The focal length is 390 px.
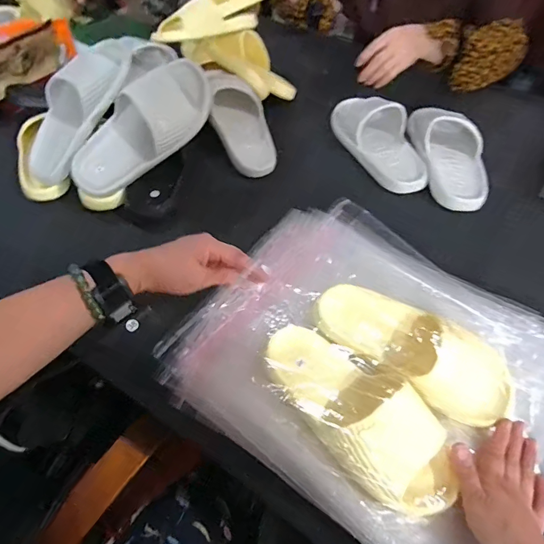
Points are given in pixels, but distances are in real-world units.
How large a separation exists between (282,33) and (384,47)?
340mm

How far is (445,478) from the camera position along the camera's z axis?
0.411 metres

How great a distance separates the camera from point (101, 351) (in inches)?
28.22

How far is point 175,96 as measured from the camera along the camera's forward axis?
24.82 inches

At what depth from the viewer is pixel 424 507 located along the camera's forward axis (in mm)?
384

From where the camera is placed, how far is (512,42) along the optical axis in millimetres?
877

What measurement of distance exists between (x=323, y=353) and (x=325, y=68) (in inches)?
31.12

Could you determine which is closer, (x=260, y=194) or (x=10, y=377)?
(x=10, y=377)

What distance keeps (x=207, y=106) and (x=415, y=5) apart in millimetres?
690

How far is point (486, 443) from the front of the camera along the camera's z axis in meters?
0.442

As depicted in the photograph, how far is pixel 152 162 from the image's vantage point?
654 millimetres

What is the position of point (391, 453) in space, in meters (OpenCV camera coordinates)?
(0.122, 0.187, 0.392)

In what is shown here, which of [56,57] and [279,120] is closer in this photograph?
[279,120]

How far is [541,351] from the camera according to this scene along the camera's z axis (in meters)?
0.481

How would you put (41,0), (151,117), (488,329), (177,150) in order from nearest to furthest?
(488,329), (151,117), (177,150), (41,0)

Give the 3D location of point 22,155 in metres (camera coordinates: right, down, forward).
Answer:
(-0.462, -0.215, 0.709)

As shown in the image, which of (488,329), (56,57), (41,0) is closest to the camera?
(488,329)

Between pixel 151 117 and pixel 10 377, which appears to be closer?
pixel 10 377

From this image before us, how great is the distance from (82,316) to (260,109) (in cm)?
56.6

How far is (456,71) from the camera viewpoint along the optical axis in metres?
0.857

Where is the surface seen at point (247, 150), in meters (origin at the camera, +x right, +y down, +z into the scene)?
(-0.047, -0.220, 0.730)

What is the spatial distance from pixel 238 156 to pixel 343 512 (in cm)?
57.2

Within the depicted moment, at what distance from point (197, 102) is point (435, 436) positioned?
58.8 cm
